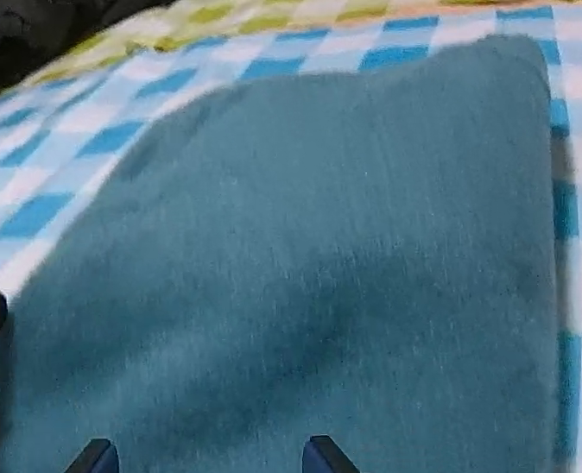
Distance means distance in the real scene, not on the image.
(1) Any idea how far point <293, 248> is from point <179, 280>?
Solution: 4.4 centimeters
(2) Any idea how far point <426, 432> is from point <111, 307>?
Solution: 12.1 centimeters
(3) Any idea how far point <42, 86> is from point <508, 446>?
Solution: 75.6 centimeters
(4) Tell me how far into the scene point <508, 446> sits, measured from the camera.
Solution: 15.9 centimeters
(5) Tell me how far into the scene point <111, 307> sits, measured from the camera.
Solution: 22.6 centimeters
(6) In terms of distance from the camera, by what margin does point <293, 248> exceed point <426, 432>?
Solution: 4.8 centimeters
(7) Let me know the depth of point <179, 280>.
Solution: 22.6 centimeters
